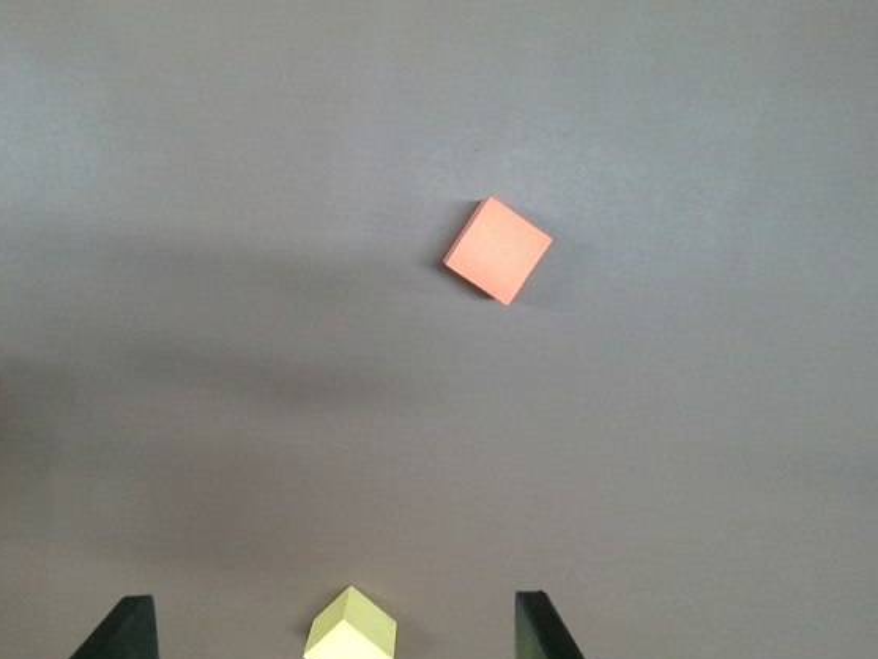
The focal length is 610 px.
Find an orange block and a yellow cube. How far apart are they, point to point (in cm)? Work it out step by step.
Orange block: at (497, 248), depth ≈ 47.2 cm
Yellow cube: at (350, 642), depth ≈ 56.6 cm
Offset across the image ≈ 36.6 cm
Depth offset = 56.6 − 47.2 = 9.4 cm
Total distance = √(offset across the image² + depth offset²) = √(36.6² + 9.4²) = 37.8 cm
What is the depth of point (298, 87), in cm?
51.0
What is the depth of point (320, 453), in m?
0.59
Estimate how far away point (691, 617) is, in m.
0.60
